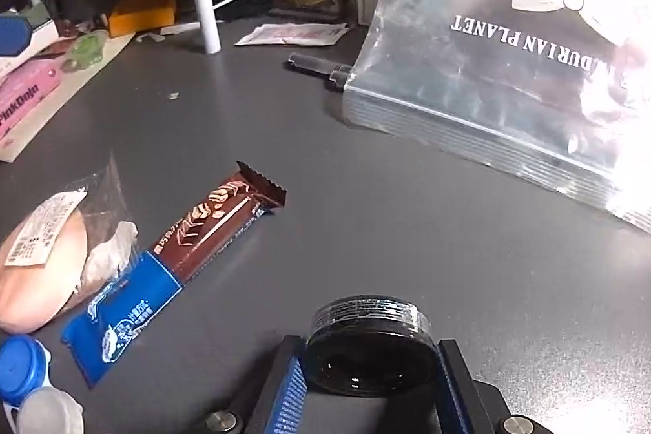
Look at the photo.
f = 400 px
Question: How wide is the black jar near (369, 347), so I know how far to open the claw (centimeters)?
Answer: 3.5cm.

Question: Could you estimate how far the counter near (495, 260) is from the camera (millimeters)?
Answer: 159mm.

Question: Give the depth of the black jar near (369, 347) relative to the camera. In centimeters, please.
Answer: 10.7cm.

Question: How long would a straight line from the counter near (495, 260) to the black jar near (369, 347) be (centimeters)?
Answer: 7.7cm.

